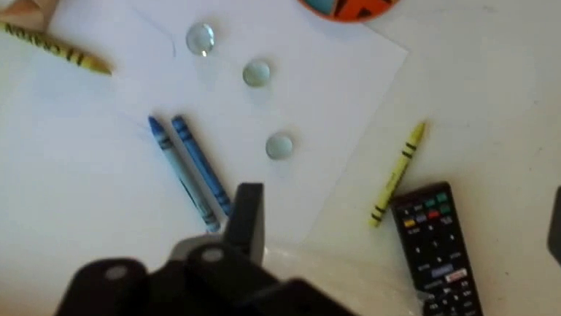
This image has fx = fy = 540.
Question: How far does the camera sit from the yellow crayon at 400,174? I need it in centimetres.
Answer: 39.0

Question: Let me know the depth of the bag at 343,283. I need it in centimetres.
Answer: 41.3

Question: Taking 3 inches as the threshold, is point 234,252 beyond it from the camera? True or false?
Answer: true

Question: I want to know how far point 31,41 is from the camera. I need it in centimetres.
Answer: 33.5

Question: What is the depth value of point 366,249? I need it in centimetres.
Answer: 40.8

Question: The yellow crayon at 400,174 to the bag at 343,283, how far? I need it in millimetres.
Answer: 96

